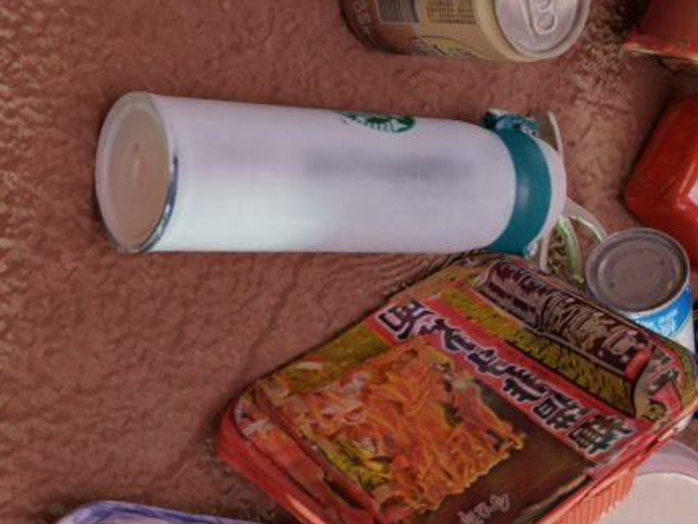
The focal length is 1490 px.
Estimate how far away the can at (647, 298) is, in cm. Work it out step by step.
Edges: (597, 244), (689, 353)
Actual span across the view ≈ 7.6 cm
Apparent span = √((689 − 597)² + (353 − 244)²) = 143 px
Depth = focal length × actual span / apparent span = 1490 × 7.6 / 143 = 79.2 cm
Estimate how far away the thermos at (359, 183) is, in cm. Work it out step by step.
Edges: (95, 174), (568, 177)
Actual span across the view ≈ 21.7 cm
Apparent span = √((568 − 95)² + (177 − 174)²) = 473 px
Depth = focal length × actual span / apparent span = 1490 × 21.7 / 473 = 68.4 cm
